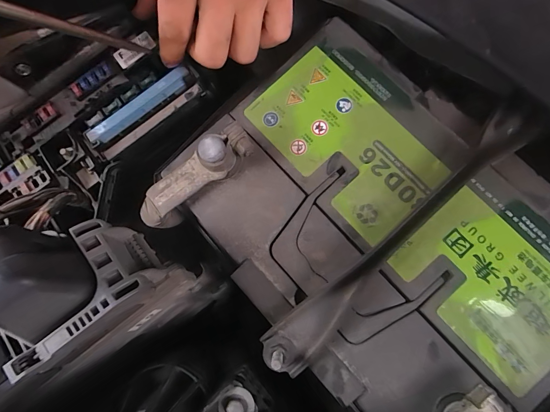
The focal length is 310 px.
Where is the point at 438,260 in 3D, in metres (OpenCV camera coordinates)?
(0.099, 0.033, 0.184)

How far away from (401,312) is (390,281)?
0.062ft

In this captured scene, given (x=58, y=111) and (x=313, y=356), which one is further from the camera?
(x=58, y=111)

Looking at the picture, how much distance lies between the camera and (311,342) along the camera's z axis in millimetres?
179

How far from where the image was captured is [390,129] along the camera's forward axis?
0.647ft

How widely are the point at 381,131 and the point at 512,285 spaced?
0.389ft

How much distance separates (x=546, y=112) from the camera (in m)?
0.176

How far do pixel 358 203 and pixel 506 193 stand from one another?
0.294 feet

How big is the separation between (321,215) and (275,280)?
0.050 meters

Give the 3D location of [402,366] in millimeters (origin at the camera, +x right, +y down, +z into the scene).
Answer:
(73, 92, 175)

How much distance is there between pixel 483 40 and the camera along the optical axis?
0.180m

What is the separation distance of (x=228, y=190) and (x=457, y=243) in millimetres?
144

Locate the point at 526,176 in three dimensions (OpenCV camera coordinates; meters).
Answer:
(0.153, -0.018, 0.185)

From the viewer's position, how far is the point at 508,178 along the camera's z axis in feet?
0.610

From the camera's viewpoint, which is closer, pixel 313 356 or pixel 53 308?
pixel 53 308

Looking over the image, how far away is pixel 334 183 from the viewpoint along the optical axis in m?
0.196

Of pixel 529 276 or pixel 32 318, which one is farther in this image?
pixel 529 276

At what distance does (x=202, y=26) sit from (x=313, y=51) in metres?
0.074

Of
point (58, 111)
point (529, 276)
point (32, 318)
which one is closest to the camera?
point (32, 318)

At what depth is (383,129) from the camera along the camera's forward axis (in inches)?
7.79

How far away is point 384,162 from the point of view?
195mm

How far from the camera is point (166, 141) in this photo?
10.24 inches

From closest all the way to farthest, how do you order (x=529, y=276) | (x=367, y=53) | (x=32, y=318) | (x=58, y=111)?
(x=32, y=318), (x=529, y=276), (x=367, y=53), (x=58, y=111)
